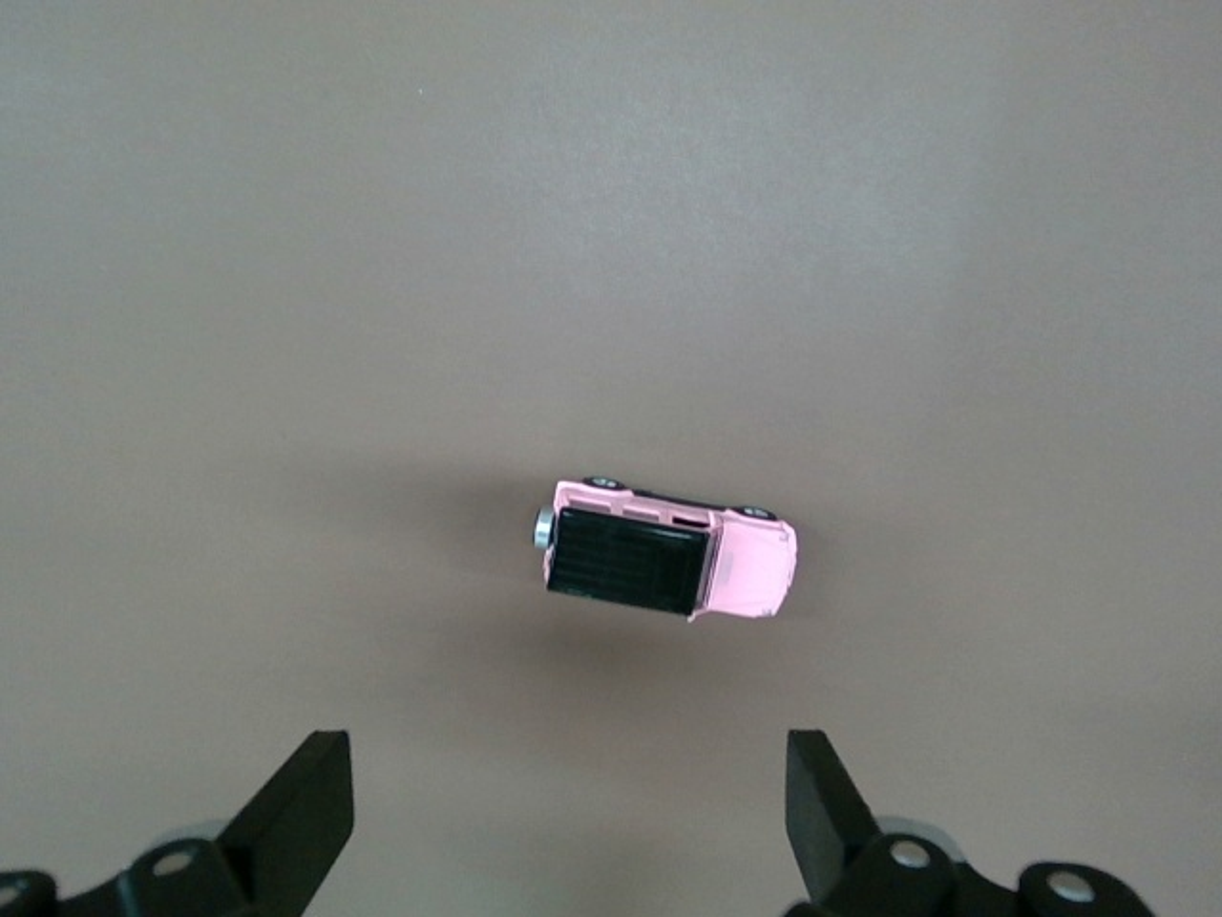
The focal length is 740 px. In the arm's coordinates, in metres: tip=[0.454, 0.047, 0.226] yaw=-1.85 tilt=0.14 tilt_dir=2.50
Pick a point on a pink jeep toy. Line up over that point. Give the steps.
Pink jeep toy: pixel (621, 545)
Going straight down, the gripper lands at: (613, 516)
Error right in the image ≈ 0.004 m
Error up in the image ≈ -0.013 m
Image right, in the arm's axes = (cos(yaw), sin(yaw)) = (cos(-1.85), sin(-1.85)) = (-0.276, -0.961)
Image up, in the arm's axes = (-sin(yaw), cos(yaw)) = (0.961, -0.276)
Move = error right × image right + error up × image up = 0.004 × (-0.276, -0.961) + (-0.013) × (0.961, -0.276) = (-0.014, 0.000) m
Goal = tip + move = (0.454, 0.047) + (-0.014, 0.000) = (0.440, 0.047) m
Length of the move = √((-0.014)² + 0.000²) = 0.014 m
Lined up to begin with (within 0.02 m)? 0.014 < 0.02, so yes
